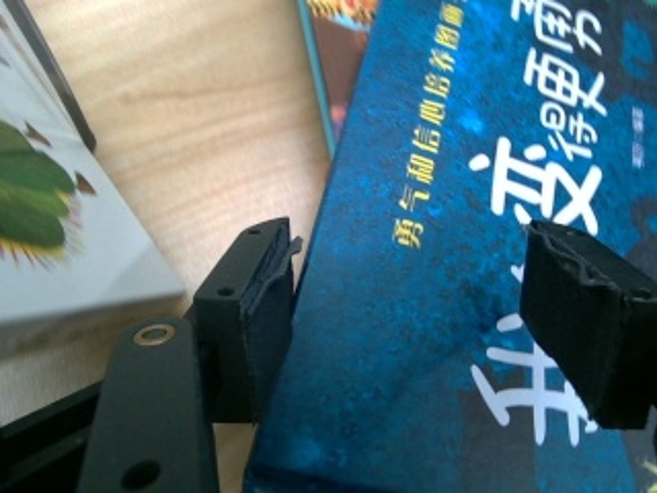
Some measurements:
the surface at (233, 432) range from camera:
10 cm
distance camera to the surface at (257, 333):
7 cm
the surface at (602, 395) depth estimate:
7 cm
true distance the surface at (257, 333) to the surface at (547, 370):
6 cm
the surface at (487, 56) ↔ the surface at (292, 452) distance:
12 cm
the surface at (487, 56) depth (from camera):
13 cm
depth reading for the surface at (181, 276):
12 cm
